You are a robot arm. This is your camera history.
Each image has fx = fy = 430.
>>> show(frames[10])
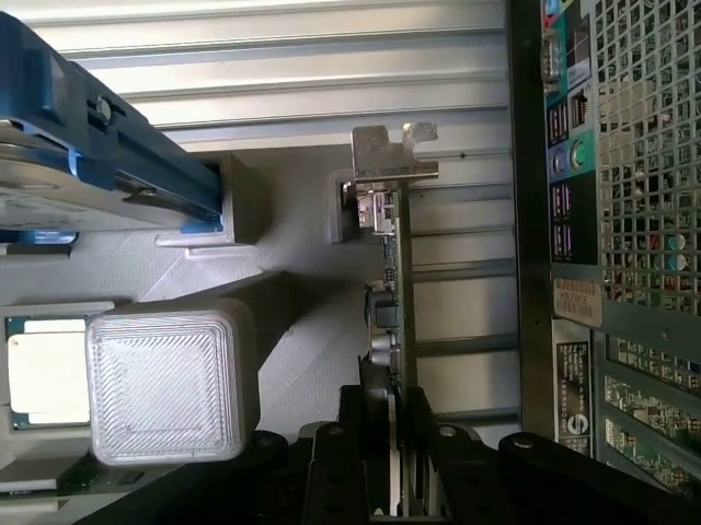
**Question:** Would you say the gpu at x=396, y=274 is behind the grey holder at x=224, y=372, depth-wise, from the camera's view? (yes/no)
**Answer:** yes

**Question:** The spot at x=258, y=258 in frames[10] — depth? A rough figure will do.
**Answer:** around 0.22 meters

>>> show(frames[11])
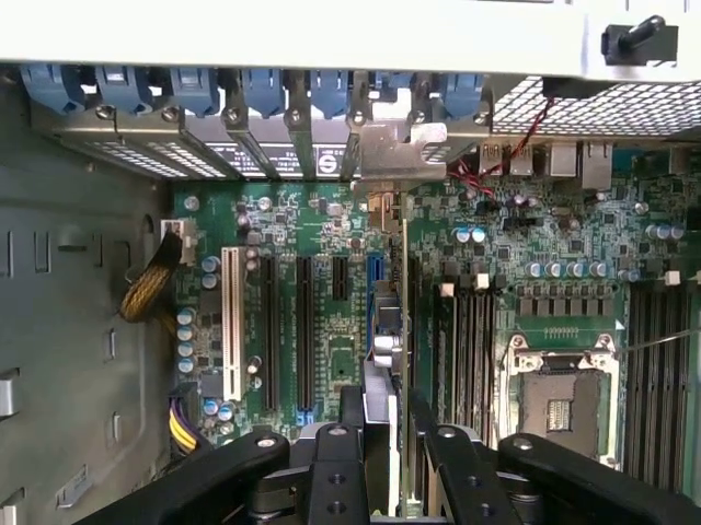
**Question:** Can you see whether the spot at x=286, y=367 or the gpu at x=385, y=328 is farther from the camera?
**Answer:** the spot at x=286, y=367

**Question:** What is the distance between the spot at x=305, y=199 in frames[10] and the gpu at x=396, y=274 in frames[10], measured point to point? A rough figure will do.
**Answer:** around 0.09 meters

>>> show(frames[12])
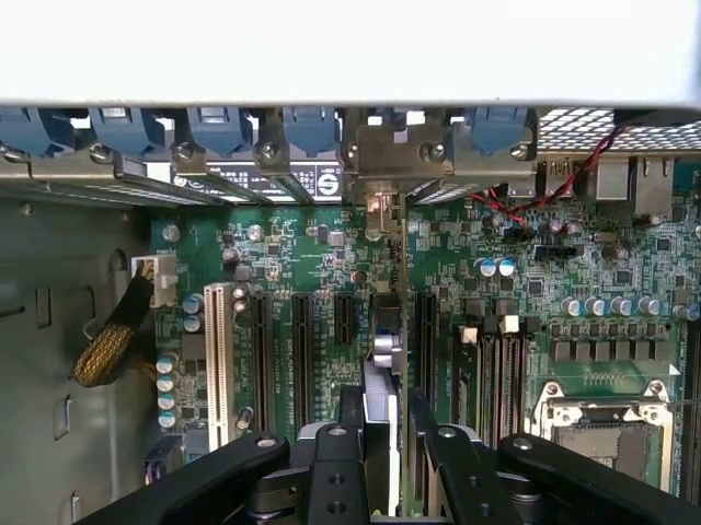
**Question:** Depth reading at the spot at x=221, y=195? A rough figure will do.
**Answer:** around 0.16 meters

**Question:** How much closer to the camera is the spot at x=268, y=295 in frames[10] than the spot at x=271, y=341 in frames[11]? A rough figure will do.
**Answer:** 0.08 meters

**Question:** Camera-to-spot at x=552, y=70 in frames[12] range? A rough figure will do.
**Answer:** around 0.06 meters

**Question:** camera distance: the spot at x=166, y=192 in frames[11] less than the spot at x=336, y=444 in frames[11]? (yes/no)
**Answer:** no

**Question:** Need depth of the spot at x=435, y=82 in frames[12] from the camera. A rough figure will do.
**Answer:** around 0.06 meters

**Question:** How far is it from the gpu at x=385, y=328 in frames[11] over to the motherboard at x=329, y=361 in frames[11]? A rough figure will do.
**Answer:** around 0.12 meters

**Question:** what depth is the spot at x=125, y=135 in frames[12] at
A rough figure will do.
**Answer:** around 0.09 meters

